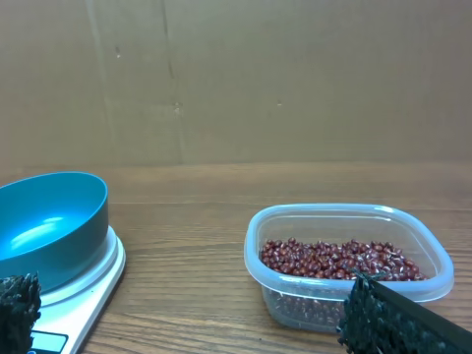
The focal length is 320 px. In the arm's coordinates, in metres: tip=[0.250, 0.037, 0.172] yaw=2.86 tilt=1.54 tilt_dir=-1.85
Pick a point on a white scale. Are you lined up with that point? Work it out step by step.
White scale: pixel (73, 304)
Going straight down, the gripper lands: below the image
Gap right in the image ≈ -0.138 m
Gap up in the image ≈ 0.154 m
Image right, in the arm's axes = (cos(yaw), sin(yaw)) = (cos(2.86), sin(2.86)) = (-0.961, 0.278)
Image up, in the arm's axes = (-sin(yaw), cos(yaw)) = (-0.278, -0.961)
Move = gap right × image right + gap up × image up = -0.138 × (-0.961, 0.278) + 0.154 × (-0.278, -0.961) = (0.090, -0.186) m
Goal = tip + move = (0.250, 0.037) + (0.090, -0.186) = (0.340, -0.149) m
Distance to move = √(0.090² + (-0.186)²) = 0.207 m
Lined up (within 0.02 m)? 0.207 ≥ 0.02, so no
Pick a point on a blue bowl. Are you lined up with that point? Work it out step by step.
Blue bowl: pixel (29, 229)
Going straight down, the gripper lands: below the image
Gap right in the image ≈ -0.223 m
Gap up in the image ≈ 0.254 m
Image right, in the arm's axes = (cos(yaw), sin(yaw)) = (cos(2.86), sin(2.86)) = (-0.961, 0.278)
Image up, in the arm's axes = (-sin(yaw), cos(yaw)) = (-0.278, -0.961)
Move = gap right × image right + gap up × image up = -0.223 × (-0.961, 0.278) + 0.254 × (-0.278, -0.961) = (0.144, -0.306) m
Goal = tip + move = (0.250, 0.037) + (0.144, -0.306) = (0.394, -0.269) m
Distance to move = √(0.144² + (-0.306)²) = 0.338 m
Lined up (within 0.02 m)? 0.338 ≥ 0.02, so no
